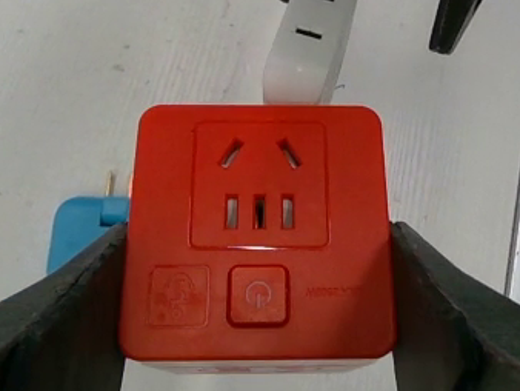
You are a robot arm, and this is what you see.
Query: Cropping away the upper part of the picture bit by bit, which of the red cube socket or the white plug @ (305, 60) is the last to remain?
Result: the red cube socket
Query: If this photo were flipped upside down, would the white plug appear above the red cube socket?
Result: no
